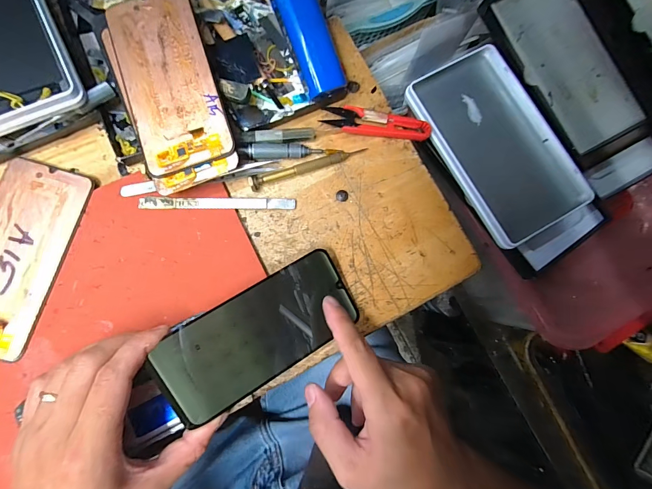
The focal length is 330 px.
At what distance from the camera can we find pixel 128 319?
0.26 m

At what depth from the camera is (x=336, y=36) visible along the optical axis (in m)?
0.31

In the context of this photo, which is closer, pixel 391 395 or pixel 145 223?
pixel 391 395

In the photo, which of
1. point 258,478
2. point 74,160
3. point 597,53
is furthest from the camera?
point 258,478

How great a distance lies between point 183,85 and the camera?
0.856 ft

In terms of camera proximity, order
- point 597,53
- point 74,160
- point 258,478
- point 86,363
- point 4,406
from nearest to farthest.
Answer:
point 86,363
point 4,406
point 74,160
point 597,53
point 258,478

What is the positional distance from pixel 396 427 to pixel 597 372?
1.053ft

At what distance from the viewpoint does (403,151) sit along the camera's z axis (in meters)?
0.30

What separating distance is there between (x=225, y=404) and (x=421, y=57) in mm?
387

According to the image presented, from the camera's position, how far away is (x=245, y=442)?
0.41m

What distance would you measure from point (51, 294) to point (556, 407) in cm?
52.0

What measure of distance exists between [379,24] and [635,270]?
1.311 feet

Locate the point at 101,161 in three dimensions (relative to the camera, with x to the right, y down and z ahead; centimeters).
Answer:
(-19.3, -7.1, 28.3)

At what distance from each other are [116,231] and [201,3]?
216 millimetres

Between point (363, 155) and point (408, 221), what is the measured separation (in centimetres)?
7.2

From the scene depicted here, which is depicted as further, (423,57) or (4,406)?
(423,57)

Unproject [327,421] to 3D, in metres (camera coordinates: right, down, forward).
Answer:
(0.001, 0.122, 0.227)

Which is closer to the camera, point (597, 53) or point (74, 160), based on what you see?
point (74, 160)

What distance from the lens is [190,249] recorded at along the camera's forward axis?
27.0 centimetres

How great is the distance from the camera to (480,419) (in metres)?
0.72

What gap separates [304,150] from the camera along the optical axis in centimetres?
28.5

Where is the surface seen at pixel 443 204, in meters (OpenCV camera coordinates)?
(0.106, -0.036, 0.296)

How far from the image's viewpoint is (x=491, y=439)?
2.261 feet
